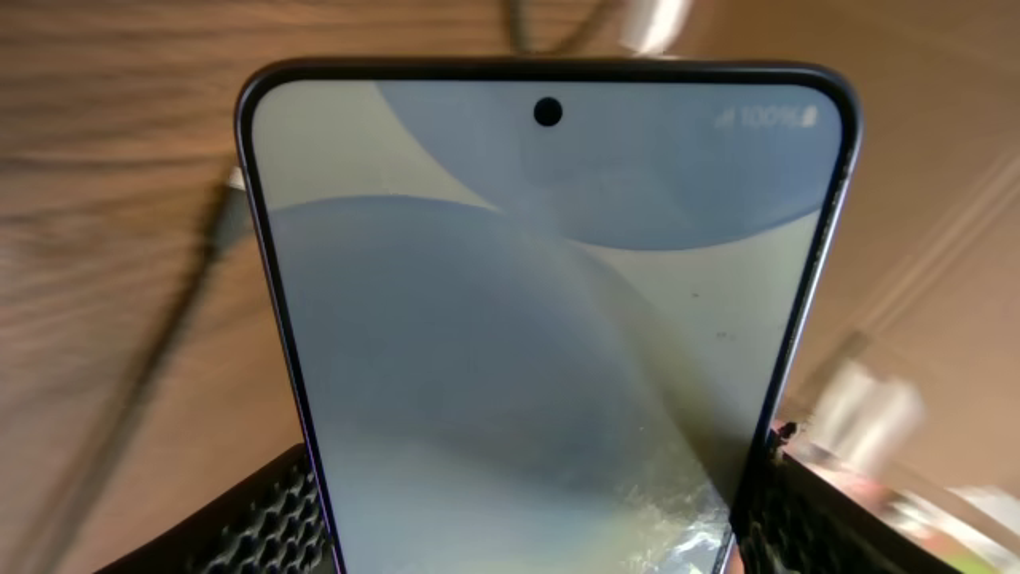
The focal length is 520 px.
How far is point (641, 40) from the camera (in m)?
0.42
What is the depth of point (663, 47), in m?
0.44
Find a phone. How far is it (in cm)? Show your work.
Position in the image: (544, 224)
Edge pixels: (278, 316), (804, 316)
Apparent span = 804 - 278 = 526 px
Real span ≈ 7.5 cm
Depth = focal length · real span / apparent span = 520 · 7.5 / 526 = 7.4 cm
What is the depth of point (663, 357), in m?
0.08
